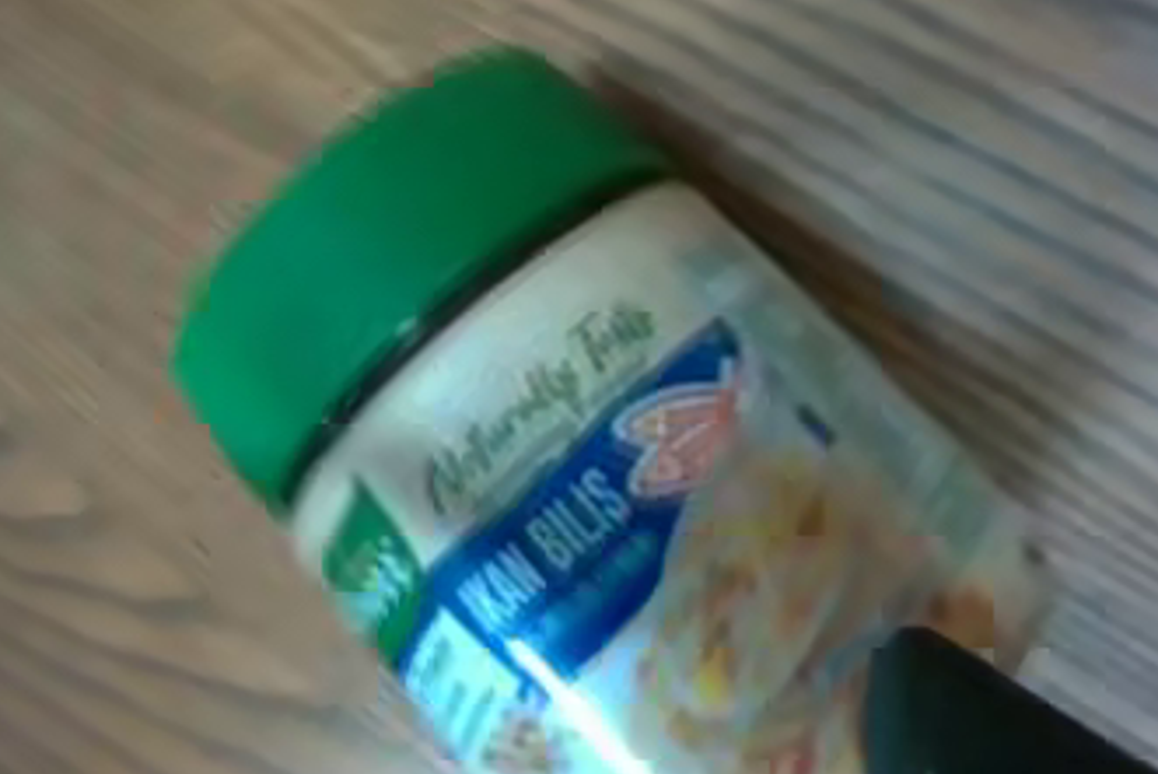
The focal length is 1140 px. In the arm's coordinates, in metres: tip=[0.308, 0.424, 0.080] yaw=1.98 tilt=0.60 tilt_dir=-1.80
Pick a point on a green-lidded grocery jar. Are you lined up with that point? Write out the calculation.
Green-lidded grocery jar: pixel (610, 513)
Going straight down, the gripper lands at: (521, 603)
Error right in the image: about 0.008 m
Error up in the image: about 0.009 m
Image right, in the arm's axes = (cos(yaw), sin(yaw)) = (cos(1.98), sin(1.98)) = (-0.398, 0.917)
Image up, in the arm's axes = (-sin(yaw), cos(yaw)) = (-0.917, -0.398)
Move = error right * image right + error up * image up = 0.008 * (-0.398, 0.917) + 0.009 * (-0.917, -0.398) = (-0.011, 0.004) m
Goal = tip + move = (0.308, 0.424) + (-0.011, 0.004) = (0.297, 0.428) m
Distance to move = sqrt((-0.011)^2 + 0.004^2) = 0.012 m
Lined up (within 0.02 m)? 0.012 < 0.02, so yes
